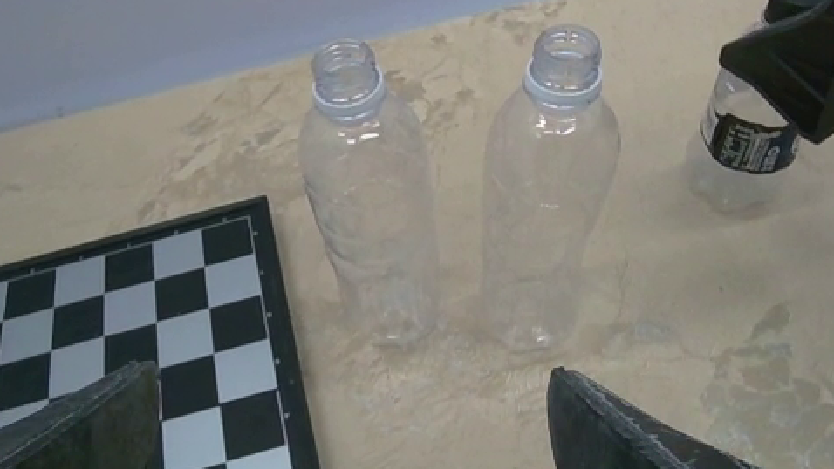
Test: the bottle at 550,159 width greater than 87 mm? no
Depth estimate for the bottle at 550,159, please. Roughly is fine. 294 mm
